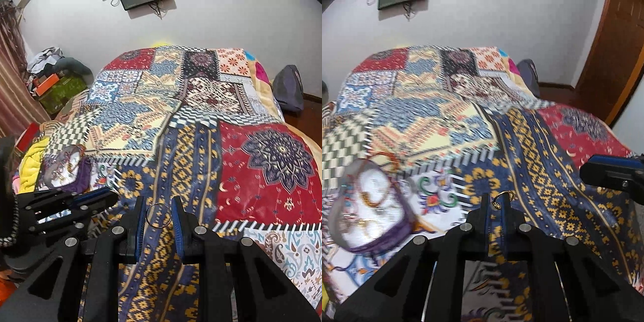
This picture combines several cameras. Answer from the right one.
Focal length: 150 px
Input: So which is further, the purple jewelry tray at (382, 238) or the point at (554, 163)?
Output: The point at (554, 163) lies farther out.
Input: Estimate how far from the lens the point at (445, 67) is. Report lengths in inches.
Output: I'd estimate 18.7 in.
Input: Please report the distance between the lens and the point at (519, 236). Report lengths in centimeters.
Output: 7.4 cm from the camera.
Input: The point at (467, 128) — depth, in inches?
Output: Looks like 7.6 in.
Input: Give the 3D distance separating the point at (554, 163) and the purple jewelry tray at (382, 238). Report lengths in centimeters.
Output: The distance is about 21.8 cm.
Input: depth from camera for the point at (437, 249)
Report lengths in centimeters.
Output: The depth is 6.7 cm.
